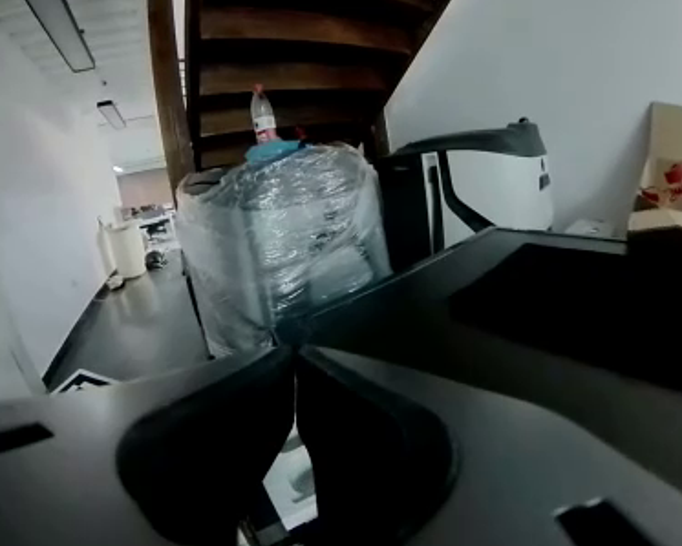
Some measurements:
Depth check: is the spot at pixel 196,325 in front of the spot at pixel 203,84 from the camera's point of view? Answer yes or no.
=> No.
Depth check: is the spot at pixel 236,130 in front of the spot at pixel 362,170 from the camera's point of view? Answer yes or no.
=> No.
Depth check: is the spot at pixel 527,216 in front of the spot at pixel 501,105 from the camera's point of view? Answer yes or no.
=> Yes.
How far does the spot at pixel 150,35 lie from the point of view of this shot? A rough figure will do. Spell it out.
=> Eight hundred seventy millimetres.
